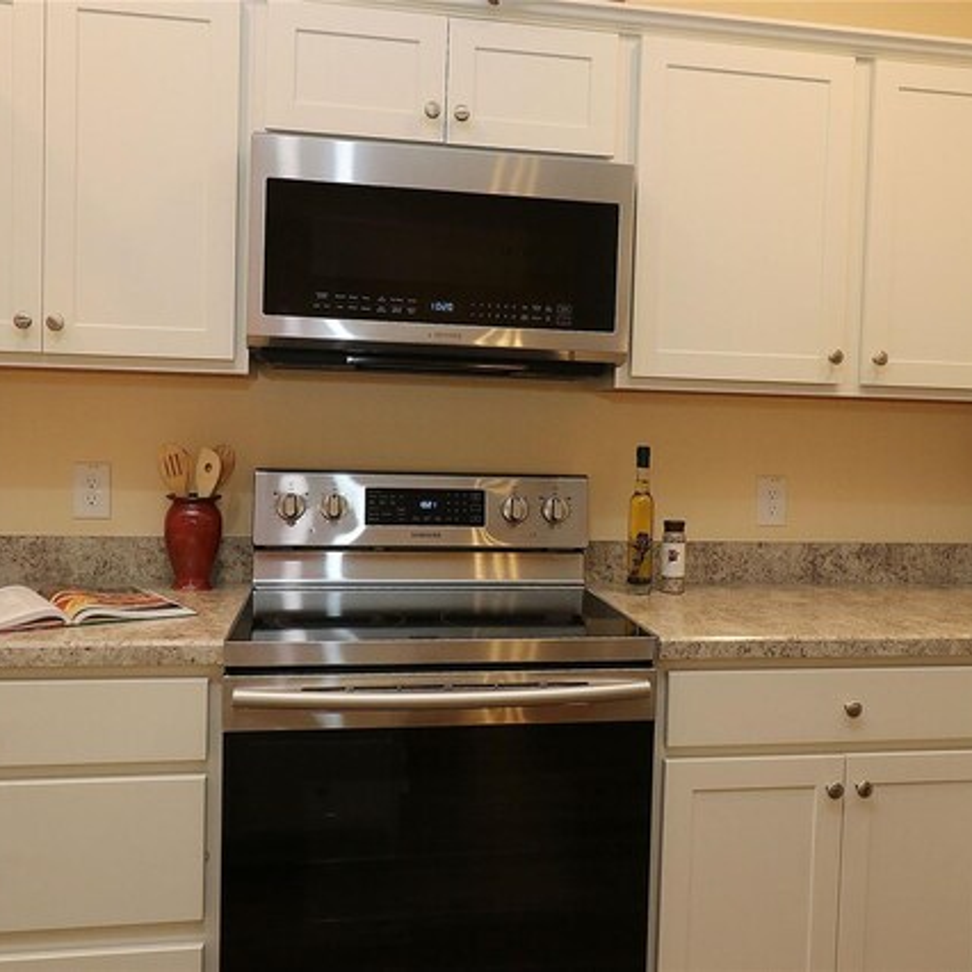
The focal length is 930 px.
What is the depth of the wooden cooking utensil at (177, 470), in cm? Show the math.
Opposite edges: (177, 444), (177, 496)
True size ≈ 11.1 cm
Size in pixels = 496 - 444 = 52 px
Distance = focal length * true size / size in pixels = 930 * 11.1 / 52 = 198.5 cm
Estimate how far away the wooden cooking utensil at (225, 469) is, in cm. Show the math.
Opposite edges: (221, 444), (220, 493)
True size ≈ 11.1 cm
Size in pixels = sqrt((221 - 220)^2 + (493 - 444)^2) = 49 px
Distance = focal length * true size / size in pixels = 930 * 11.1 / 49 = 210.7 cm
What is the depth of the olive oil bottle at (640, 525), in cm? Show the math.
Opposite edges: (642, 444), (639, 589)
True size ≈ 33.6 cm
Size in pixels = sqrt((642 - 639)^2 + (589 - 444)^2) = 145 px
Distance = focal length * true size / size in pixels = 930 * 33.6 / 145 = 215.5 cm
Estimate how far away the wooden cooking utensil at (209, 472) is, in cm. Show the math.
Opposite edges: (212, 447), (205, 497)
True size ≈ 11.1 cm
Size in pixels = sqrt((212 - 205)^2 + (497 - 447)^2) = 50 px
Distance = focal length * true size / size in pixels = 930 * 11.1 / 50 = 206.5 cm
